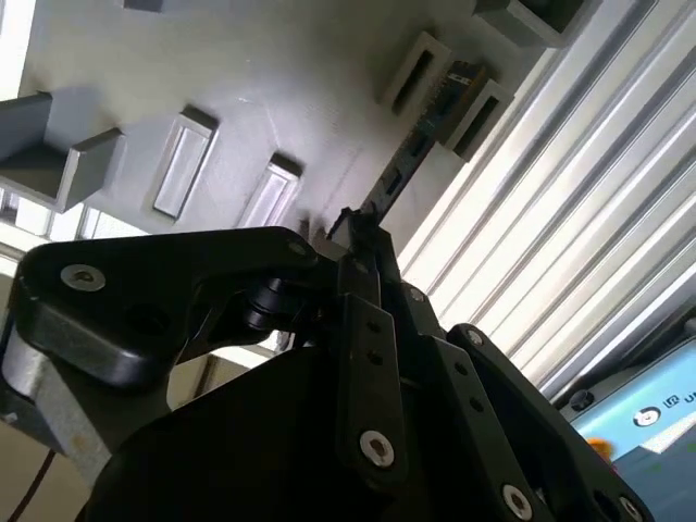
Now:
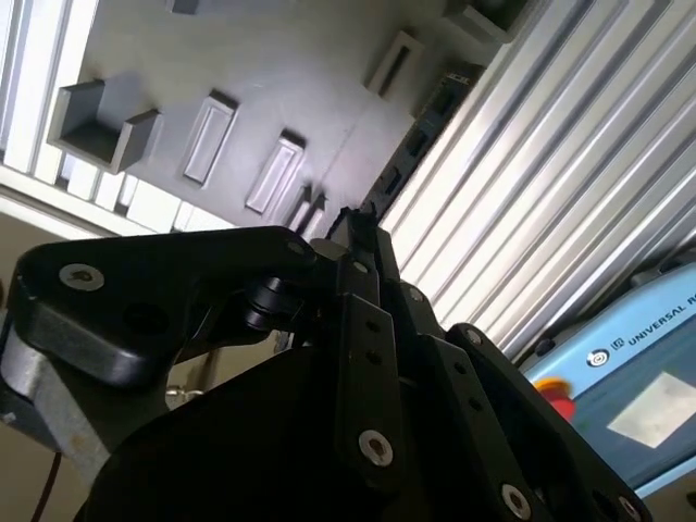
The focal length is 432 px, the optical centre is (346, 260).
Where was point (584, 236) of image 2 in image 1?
[631, 274]
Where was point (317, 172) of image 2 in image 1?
[315, 203]
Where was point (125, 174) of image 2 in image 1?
[84, 206]
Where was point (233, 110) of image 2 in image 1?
[211, 130]
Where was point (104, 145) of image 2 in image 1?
[52, 173]
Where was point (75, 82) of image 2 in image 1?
[15, 96]
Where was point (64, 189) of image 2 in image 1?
[12, 222]
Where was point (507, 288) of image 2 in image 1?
[538, 333]
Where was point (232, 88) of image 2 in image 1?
[210, 103]
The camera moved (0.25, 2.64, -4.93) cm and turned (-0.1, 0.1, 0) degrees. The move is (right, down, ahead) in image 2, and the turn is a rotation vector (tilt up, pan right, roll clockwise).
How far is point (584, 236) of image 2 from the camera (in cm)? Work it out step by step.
Same point in image 1: (631, 274)
Lens distortion: small
Corrected for the turn = (631, 274) rotated by (0.1, -0.1, 0) degrees = (630, 273)
Parallax in x = 630 - 584 = 46 px
Pixels from centre = 630 - 346 = 284 px
Depth = (focal length × move right - pixels from centre × move ahead) / parallax = (432 × 0.25 - 284 × (-4.93)) / 46 = (108 - (-1400.12)) / 46 = 1508.12 / 46 = 32.8 cm
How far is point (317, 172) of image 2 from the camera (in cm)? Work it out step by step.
Same point in image 1: (315, 203)
Lens distortion: small
Corrected for the turn = (315, 203) rotated by (0.1, -0.1, 0) degrees = (314, 202)
Parallax in y = 202 - 172 = 30 px
Pixels from centre = 202 - 260 = -58 px
Depth = (focal length × move down - pixels from centre × move ahead) / parallax = (432 × 2.64 - (-58) × (-4.93)) / 30 = (1140.48 - 285.94) / 30 = 854.54 / 30 = 28.5 cm
